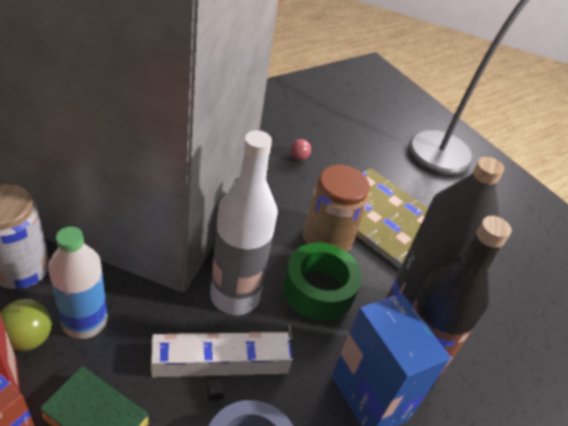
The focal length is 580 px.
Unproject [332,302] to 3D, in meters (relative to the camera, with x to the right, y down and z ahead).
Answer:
(0.070, 0.129, 0.839)

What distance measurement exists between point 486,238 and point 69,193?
54.9 cm

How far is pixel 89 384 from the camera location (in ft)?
2.335

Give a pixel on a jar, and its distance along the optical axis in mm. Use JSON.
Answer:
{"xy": [336, 207], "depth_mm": 880}

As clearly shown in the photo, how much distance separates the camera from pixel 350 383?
2.496 feet

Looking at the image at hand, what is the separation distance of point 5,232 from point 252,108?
1.295 ft

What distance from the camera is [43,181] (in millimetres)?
804

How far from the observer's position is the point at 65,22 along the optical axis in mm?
609

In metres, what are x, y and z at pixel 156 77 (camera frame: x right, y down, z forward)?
(-0.137, -0.145, 0.618)

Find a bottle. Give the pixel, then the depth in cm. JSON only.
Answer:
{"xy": [77, 285], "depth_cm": 70.5}

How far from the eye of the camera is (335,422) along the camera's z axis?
75.9cm

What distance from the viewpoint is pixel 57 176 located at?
0.786 metres

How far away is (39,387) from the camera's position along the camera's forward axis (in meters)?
0.729

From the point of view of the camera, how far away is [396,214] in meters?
1.035
